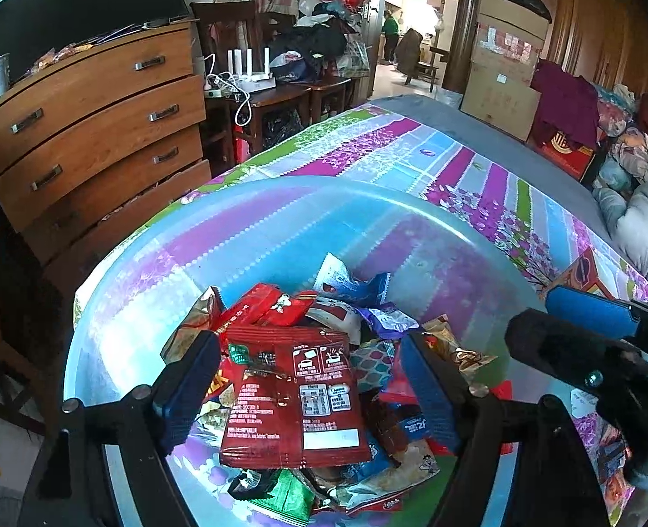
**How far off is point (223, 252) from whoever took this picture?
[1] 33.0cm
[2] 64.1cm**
1

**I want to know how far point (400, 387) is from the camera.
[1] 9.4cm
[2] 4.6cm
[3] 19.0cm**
3

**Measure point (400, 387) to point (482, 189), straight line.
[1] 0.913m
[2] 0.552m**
2

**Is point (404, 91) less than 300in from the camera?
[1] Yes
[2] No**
1

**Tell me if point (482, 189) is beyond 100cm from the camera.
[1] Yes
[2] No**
2

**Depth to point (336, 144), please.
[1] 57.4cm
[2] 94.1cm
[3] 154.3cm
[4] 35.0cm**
1

